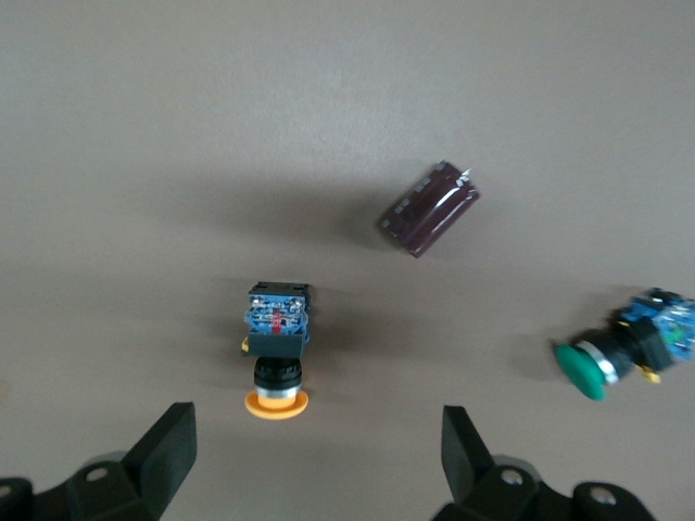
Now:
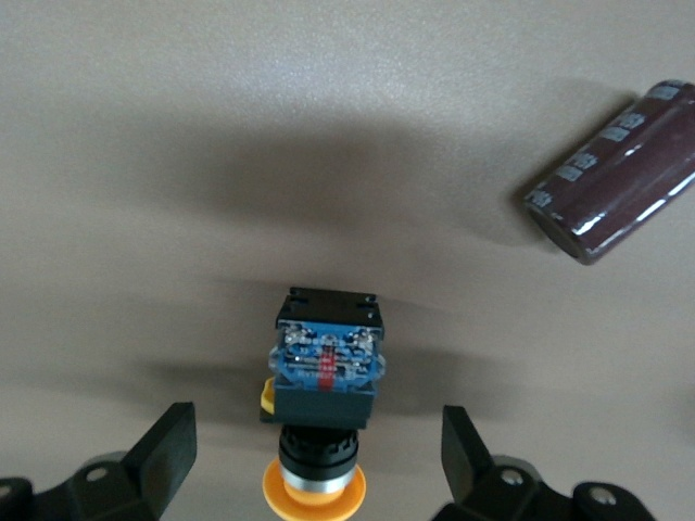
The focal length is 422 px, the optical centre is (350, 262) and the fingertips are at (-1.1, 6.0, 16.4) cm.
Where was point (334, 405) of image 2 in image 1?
[282, 343]
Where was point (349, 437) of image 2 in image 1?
[294, 365]
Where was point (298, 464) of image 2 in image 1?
[263, 381]
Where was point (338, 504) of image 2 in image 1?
[289, 407]
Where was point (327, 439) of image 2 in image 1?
[280, 365]
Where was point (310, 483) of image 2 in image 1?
[270, 392]
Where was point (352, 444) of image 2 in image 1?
[296, 369]
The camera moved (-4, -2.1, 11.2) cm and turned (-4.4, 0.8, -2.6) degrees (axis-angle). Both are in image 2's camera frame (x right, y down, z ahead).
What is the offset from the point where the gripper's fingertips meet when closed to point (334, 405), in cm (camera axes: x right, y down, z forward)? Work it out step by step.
Same point in image 1: (282, 343)
Lens distortion: small
Without the rotation = (282, 343) rotated by (4.4, -0.8, 2.6) degrees = (274, 307)
Parallax in y = 307 - 405 = -98 px
Pixels from centre = 307 - 262 = 45 px
Depth = (focal length · move down - pixels from centre · move ahead) / parallax = (422 · (-2.1) - 45 · 11.2) / (-98) = (-886.2 - 504) / (-98) = -1390.2 / (-98) = 14.2 cm
Right of the camera = (x - centre x) · depth / focal length = (334 - 350) · 14.2 / 422 = -0.5 cm
Down from the camera = (y - centre y) · depth / focal length = (405 - 262) · 14.2 / 422 = 4.8 cm
From the fingertips = (right, down, depth) - fingertips = (-0.5, 4.8, 14.2) - (-1.1, 6.0, 16.4) = (0.6, -1.2, -2.2) cm
If I closed now, would that point be between the fingertips? maybe
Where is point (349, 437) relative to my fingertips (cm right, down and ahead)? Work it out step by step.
Same point in image 1: (294, 365)
Lens distortion: small
Without the rotation = (294, 365) rotated by (4.4, -0.8, 2.6) degrees = (285, 329)
Parallax in y = 329 - 437 = -108 px
Pixels from centre = 329 - 262 = 67 px
Depth = (focal length · move down - pixels from centre · move ahead) / parallax = (422 · (-2.1) - 67 · 11.2) / (-108) = (-886.2 - 750.4) / (-108) = -1636.6 / (-108) = 15.2 cm
Right of the camera = (x - centre x) · depth / focal length = (349 - 350) · 15.2 / 422 = 0.0 cm
Down from the camera = (y - centre y) · depth / focal length = (437 - 262) · 15.2 / 422 = 6.3 cm
From the fingertips = (right, down, depth) - fingertips = (0.0, 6.3, 15.2) - (-1.1, 6.0, 16.4) = (1.1, 0.3, -1.2) cm
If I closed now, would that point be between the fingertips? yes
